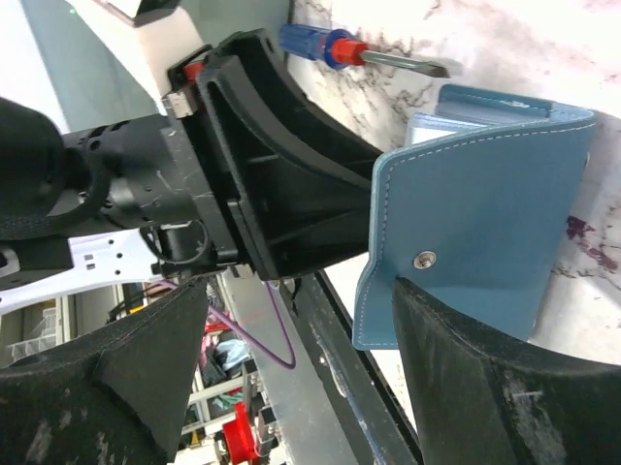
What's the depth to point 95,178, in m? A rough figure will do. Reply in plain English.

The z-distance from the camera to point 95,178 is 0.18 metres.

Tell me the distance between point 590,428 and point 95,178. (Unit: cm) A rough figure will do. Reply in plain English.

In the real scene, point 590,428 and point 95,178 are separated by 19 centimetres, point to point.

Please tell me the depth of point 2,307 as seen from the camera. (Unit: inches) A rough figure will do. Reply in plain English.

The camera sees point 2,307 at a depth of 15 inches.

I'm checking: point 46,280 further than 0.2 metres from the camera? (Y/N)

Y

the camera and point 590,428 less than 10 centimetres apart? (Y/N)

Y

